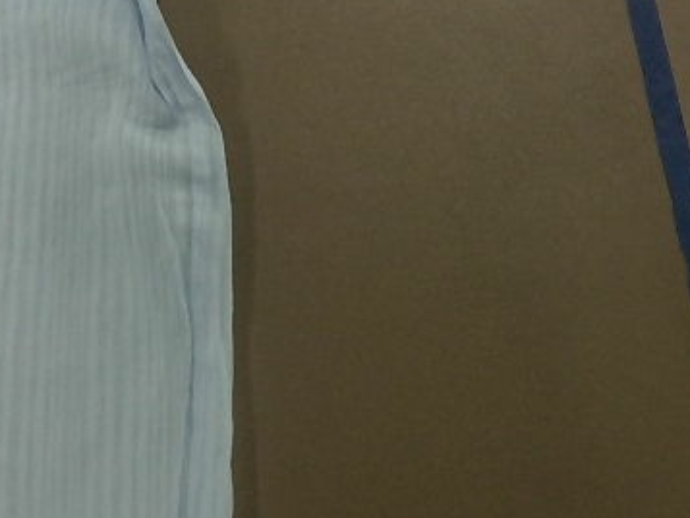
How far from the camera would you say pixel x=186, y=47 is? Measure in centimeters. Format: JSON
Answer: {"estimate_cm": 31.7}
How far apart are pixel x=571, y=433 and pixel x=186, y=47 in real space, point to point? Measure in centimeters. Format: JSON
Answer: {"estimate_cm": 18.4}
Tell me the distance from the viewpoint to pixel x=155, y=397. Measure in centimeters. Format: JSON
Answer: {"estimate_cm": 28.4}
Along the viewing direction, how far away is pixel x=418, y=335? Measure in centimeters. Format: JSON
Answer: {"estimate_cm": 28.3}
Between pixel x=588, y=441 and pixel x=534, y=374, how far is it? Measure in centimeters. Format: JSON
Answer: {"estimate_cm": 2.4}
